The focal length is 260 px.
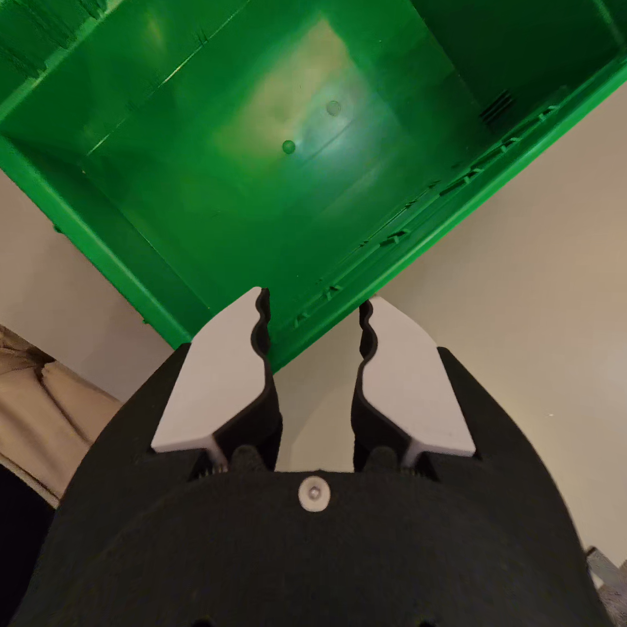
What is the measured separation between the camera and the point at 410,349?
89 mm

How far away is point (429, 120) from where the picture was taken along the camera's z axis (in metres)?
0.200

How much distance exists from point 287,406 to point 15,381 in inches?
11.60

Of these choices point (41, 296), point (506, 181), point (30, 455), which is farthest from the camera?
point (30, 455)

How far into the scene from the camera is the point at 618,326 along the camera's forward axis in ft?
0.745

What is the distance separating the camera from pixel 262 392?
73 mm

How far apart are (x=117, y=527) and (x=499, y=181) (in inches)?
6.38

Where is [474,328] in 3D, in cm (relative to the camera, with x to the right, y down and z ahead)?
(13.7, 1.3, 22.5)

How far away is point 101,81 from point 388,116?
7.63 inches

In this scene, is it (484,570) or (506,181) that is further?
(506,181)

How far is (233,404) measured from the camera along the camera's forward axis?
0.070 meters

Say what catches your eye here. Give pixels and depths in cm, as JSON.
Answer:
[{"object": "green box", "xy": [102, 237], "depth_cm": 16.4}]

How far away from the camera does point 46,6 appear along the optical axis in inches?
5.01

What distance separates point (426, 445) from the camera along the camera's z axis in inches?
2.43

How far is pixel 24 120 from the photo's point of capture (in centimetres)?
15.5

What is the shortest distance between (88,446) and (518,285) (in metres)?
0.435

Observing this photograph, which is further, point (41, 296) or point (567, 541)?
point (41, 296)

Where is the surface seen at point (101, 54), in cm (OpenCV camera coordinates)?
(-12.5, -15.3, 15.5)
